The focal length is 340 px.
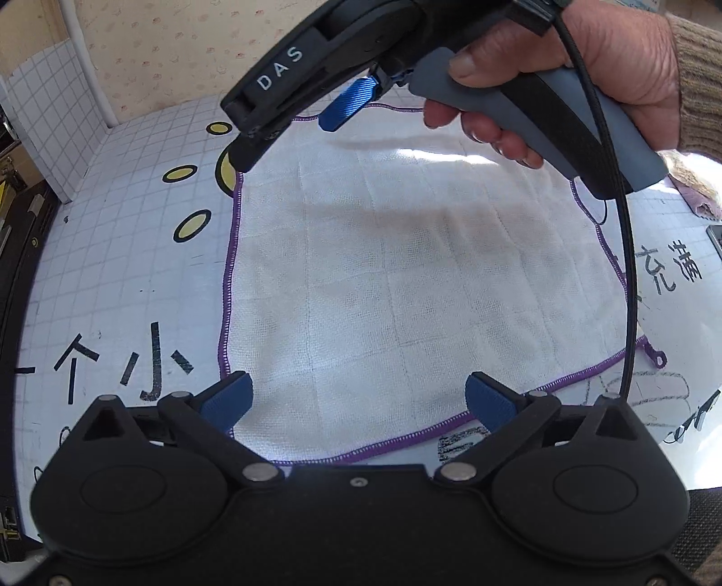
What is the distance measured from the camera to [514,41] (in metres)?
0.09

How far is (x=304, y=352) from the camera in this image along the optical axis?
0.576 ft

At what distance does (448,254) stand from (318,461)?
0.476ft

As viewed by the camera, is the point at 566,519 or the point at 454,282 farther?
the point at 454,282

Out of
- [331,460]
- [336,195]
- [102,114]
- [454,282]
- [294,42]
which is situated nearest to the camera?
[294,42]

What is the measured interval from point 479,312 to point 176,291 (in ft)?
0.61

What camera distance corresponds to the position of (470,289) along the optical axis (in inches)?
7.76

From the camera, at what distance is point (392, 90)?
324 mm

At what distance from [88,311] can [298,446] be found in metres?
0.18

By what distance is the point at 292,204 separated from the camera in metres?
0.23

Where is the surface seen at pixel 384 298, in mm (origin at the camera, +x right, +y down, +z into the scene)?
(15, 2, 192)

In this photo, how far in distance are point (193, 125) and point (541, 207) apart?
0.34m

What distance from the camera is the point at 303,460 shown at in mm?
148

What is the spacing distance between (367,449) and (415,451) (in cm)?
2.4

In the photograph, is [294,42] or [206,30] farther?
[206,30]

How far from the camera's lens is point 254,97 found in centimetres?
10.9

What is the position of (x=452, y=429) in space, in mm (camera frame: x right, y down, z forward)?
(48, 69, 157)

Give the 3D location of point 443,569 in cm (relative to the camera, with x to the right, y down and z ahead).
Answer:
(1.3, 4.1, 3.7)

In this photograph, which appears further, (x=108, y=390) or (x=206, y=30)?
(x=206, y=30)

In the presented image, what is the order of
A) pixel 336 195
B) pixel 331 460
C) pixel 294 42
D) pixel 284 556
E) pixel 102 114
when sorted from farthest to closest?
pixel 102 114, pixel 336 195, pixel 331 460, pixel 294 42, pixel 284 556

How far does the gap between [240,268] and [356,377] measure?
0.324ft

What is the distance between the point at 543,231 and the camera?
0.739ft

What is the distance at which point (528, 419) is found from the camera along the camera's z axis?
7.6cm
